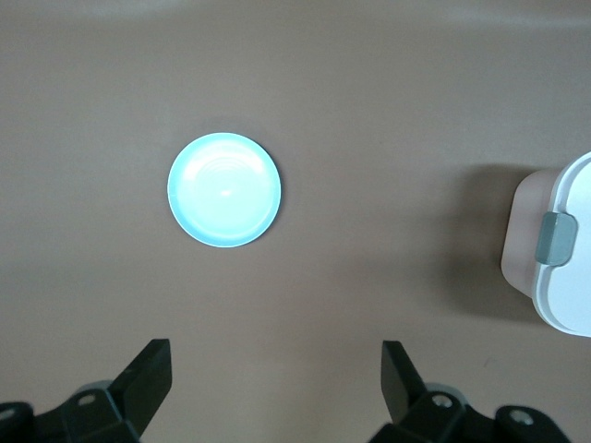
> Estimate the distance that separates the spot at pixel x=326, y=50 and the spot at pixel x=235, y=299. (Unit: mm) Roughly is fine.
436 millimetres
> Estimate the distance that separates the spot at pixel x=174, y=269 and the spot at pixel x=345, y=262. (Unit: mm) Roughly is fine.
293 millimetres
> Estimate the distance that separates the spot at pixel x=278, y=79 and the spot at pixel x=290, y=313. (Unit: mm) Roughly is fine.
387 millimetres
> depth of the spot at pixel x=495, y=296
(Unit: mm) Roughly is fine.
603 millimetres
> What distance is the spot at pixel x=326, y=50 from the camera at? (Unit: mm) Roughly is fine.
561 millimetres
